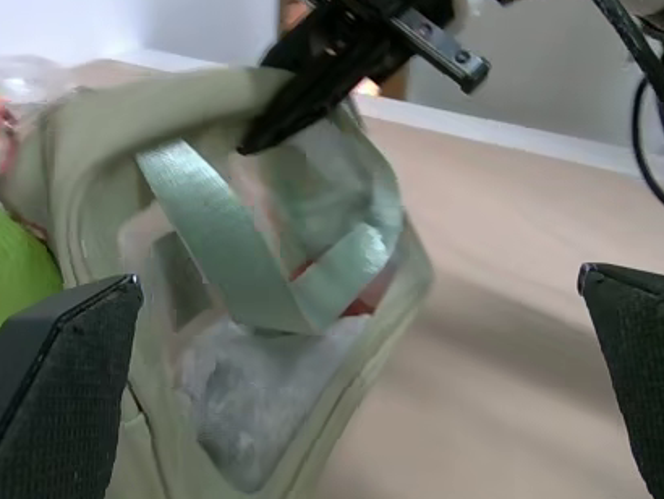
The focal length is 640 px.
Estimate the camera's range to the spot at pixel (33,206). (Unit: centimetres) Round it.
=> 19 cm
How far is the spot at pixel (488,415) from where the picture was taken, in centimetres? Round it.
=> 35 cm
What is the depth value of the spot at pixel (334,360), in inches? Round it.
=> 11 in
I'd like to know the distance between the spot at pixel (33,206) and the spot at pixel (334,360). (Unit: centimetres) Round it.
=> 14 cm
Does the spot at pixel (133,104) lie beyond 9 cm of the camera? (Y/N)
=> Y
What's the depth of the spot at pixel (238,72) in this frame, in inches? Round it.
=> 10 in
